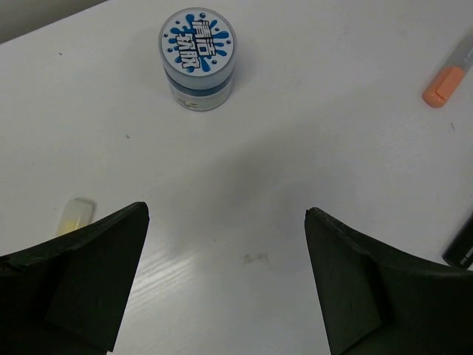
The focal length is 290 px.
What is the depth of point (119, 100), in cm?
28.9
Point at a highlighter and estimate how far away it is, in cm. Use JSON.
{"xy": [451, 75], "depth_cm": 30.9}
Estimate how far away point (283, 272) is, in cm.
27.9
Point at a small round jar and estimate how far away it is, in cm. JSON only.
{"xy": [197, 40], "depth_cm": 23.1}
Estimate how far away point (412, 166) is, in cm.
30.5
